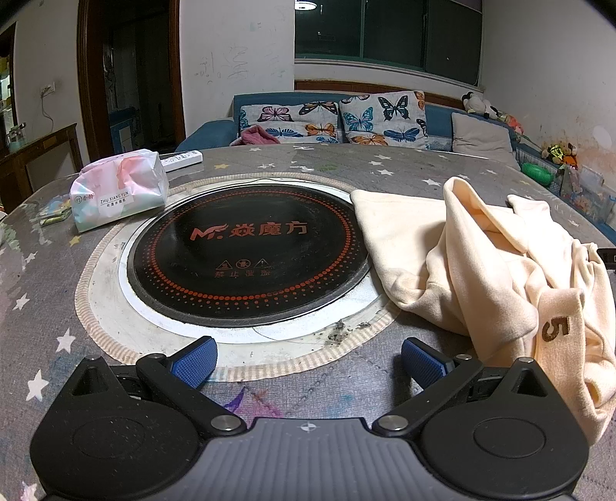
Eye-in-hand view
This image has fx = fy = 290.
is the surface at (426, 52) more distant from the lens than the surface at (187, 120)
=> Yes.
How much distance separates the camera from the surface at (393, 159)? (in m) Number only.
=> 0.46
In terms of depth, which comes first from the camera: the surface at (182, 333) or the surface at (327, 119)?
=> surface at (182, 333)
